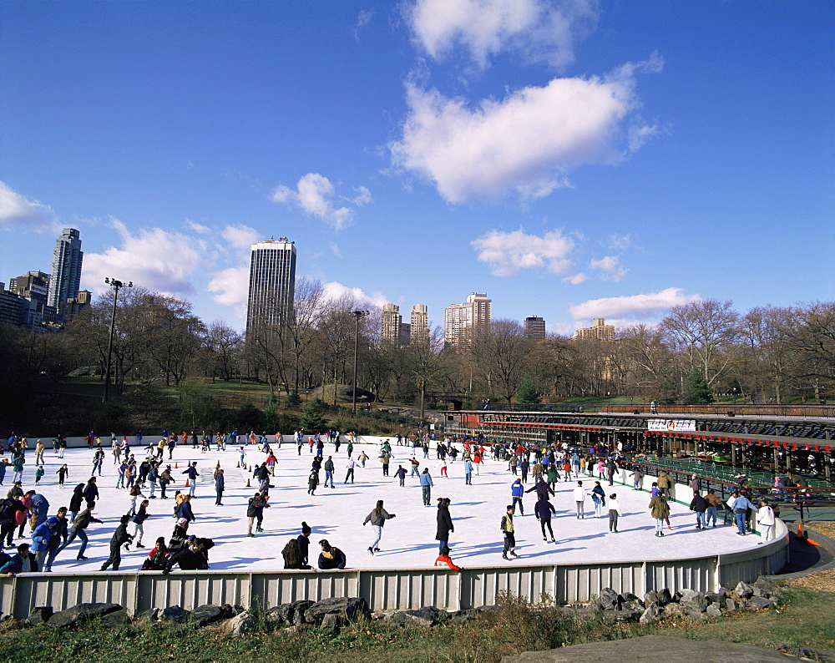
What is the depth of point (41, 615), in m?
7.707
